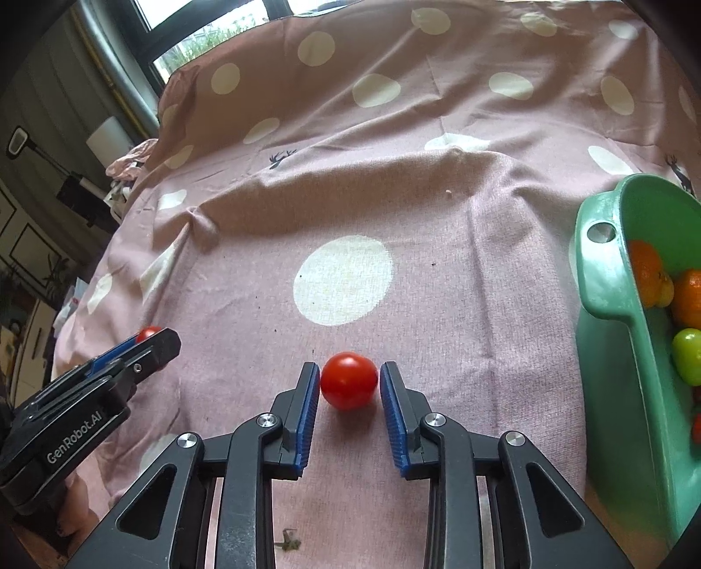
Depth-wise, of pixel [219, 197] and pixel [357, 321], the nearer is pixel [357, 321].
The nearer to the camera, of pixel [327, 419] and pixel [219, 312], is pixel [327, 419].
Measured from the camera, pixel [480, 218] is 14 centimeters away.
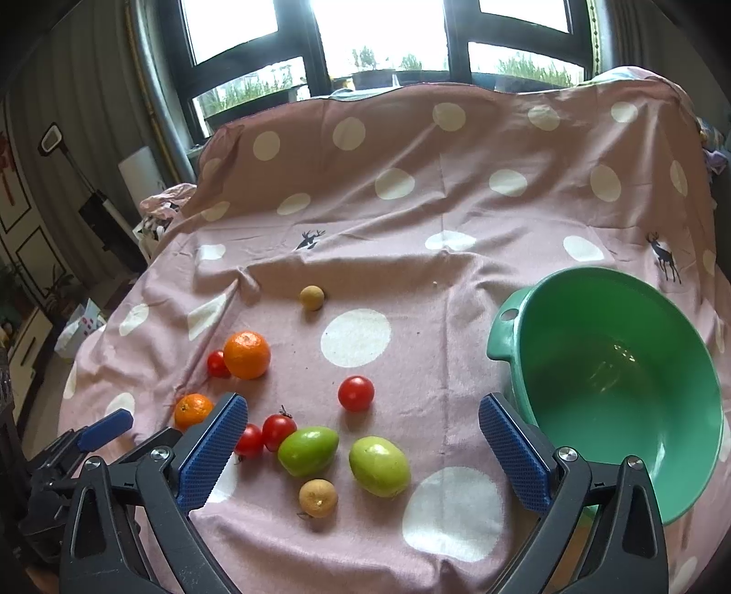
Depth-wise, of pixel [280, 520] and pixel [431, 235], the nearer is pixel [280, 520].
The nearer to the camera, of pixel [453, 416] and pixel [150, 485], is pixel [150, 485].
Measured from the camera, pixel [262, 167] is 53 centimeters away.
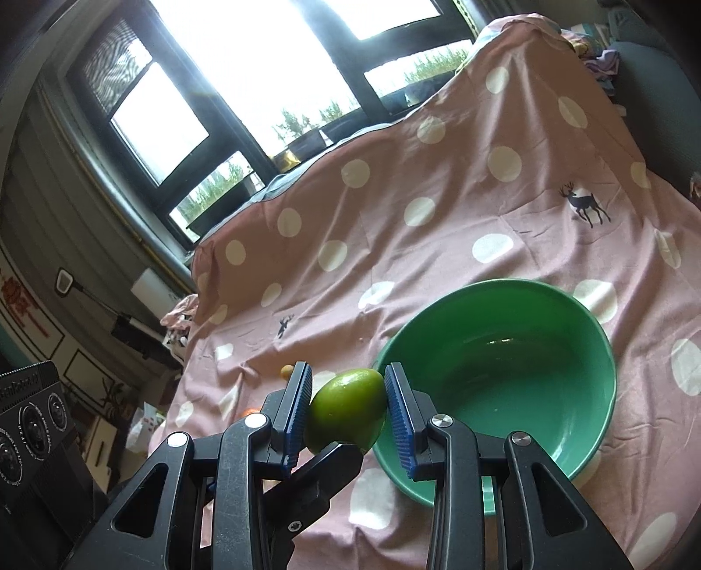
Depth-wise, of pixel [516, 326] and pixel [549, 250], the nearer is pixel [516, 326].
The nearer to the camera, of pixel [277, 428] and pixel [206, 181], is pixel [277, 428].
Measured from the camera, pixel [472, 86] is 39 centimeters away.
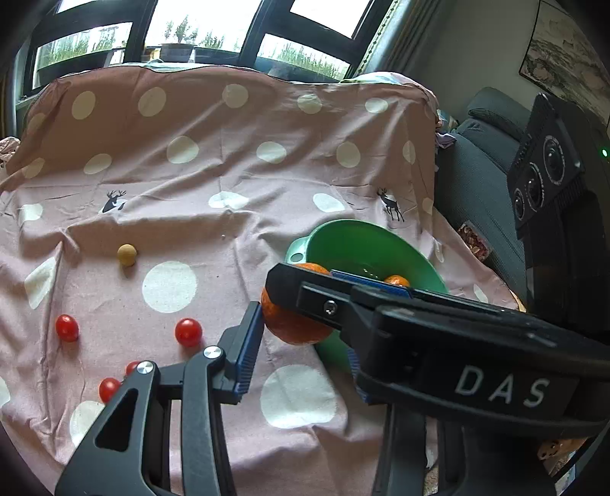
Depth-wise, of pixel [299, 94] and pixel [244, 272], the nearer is pixel [244, 272].
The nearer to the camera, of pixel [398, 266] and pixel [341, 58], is pixel [398, 266].
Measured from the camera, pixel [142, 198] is 27 centimeters away.
